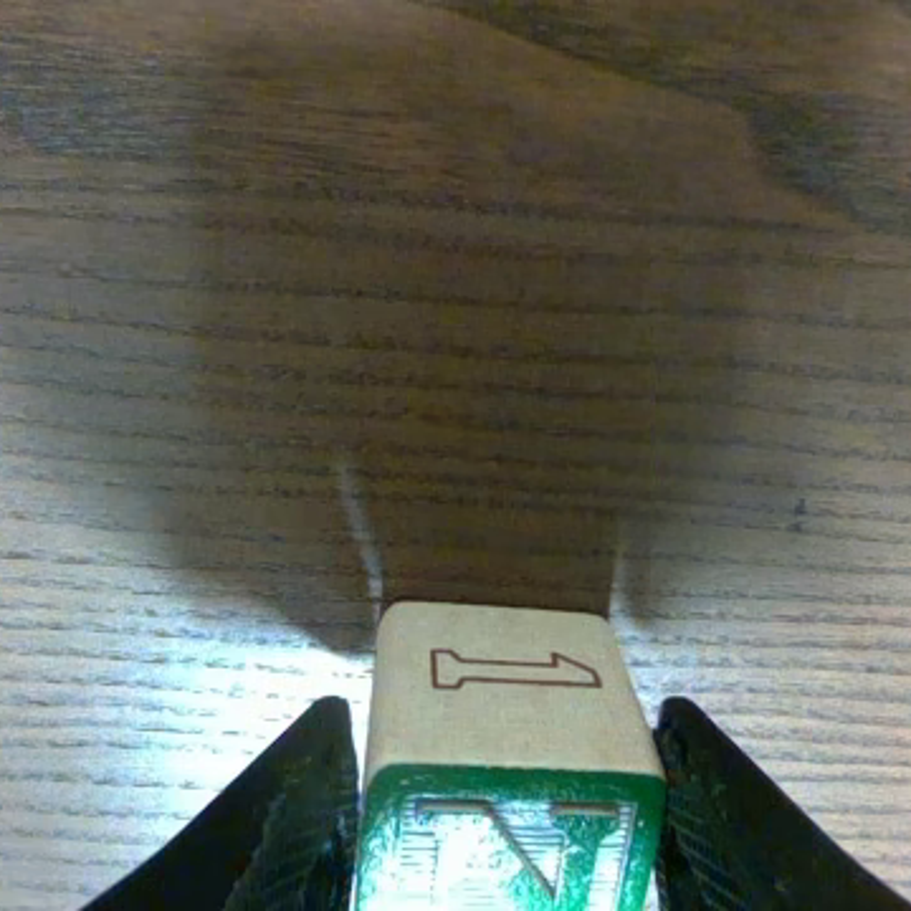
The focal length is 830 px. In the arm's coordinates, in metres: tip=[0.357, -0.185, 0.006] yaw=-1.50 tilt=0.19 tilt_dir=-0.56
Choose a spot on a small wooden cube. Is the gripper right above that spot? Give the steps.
Small wooden cube: at (514, 770)
Going straight down, the gripper lands at: (486, 747)
Error right in the image ≈ 0.001 m
Error up in the image ≈ 0.010 m (measured parallel to the ground, though from here the point appears below the landing spot)
Image right, in the arm's axes = (cos(yaw), sin(yaw)) = (cos(-1.50), sin(-1.50)) = (0.071, -0.997)
Image up, in the arm's axes = (-sin(yaw), cos(yaw)) = (0.997, 0.071)
Move = error right × image right + error up × image up = 0.001 × (0.071, -0.997) + 0.010 × (0.997, 0.071) = (0.010, 0.000) m
New position = tip + move = (0.357, -0.185) + (0.010, 0.000) = (0.367, -0.185) m
Length of the move = √(0.010² + 0.000²) = 0.010 m
Lined up (within 0.02 m)? 0.010 < 0.02, so yes
